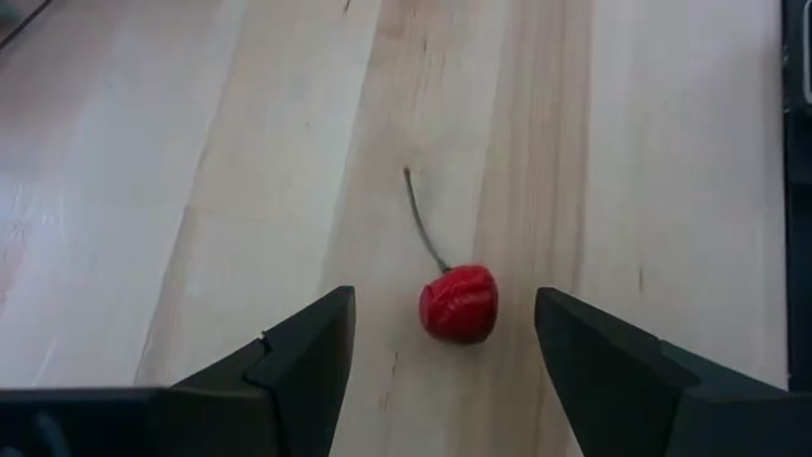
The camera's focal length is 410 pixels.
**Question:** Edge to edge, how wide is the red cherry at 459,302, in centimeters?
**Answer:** Roughly 2.1cm

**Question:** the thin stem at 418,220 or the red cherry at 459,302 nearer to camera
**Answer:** The red cherry

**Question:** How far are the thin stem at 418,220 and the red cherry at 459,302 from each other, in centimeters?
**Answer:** Roughly 3.2cm

